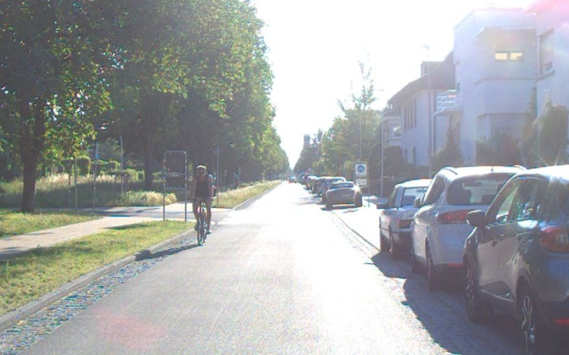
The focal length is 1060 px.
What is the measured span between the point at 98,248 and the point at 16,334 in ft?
33.9

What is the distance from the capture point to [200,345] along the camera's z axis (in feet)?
30.2

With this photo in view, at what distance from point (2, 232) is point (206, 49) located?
10.6 meters

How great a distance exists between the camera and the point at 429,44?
47.7m

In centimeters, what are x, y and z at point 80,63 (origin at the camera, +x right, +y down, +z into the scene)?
(-660, -350, 3389)

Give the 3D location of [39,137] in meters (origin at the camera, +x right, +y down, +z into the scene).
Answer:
(-8.17, -1.26, 34.81)

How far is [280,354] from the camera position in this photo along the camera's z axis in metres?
8.82

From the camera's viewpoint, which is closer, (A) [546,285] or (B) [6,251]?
(A) [546,285]

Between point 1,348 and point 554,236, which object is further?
point 1,348

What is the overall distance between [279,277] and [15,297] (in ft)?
13.6

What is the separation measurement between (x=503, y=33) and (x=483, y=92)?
4.04m

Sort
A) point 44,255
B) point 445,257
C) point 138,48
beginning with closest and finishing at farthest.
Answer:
point 445,257
point 44,255
point 138,48

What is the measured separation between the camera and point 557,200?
8.63 meters

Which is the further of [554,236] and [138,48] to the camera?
[138,48]

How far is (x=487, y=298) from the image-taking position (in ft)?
36.2

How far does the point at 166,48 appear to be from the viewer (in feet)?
106

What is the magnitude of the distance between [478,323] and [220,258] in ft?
28.1

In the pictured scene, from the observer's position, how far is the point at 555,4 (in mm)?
38515

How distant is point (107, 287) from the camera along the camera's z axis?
1439cm

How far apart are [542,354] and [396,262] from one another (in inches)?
392

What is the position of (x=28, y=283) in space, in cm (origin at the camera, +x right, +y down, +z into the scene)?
(-338, 134, 1383)

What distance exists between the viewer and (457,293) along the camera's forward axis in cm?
1342

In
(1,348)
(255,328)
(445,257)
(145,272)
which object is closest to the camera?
(1,348)
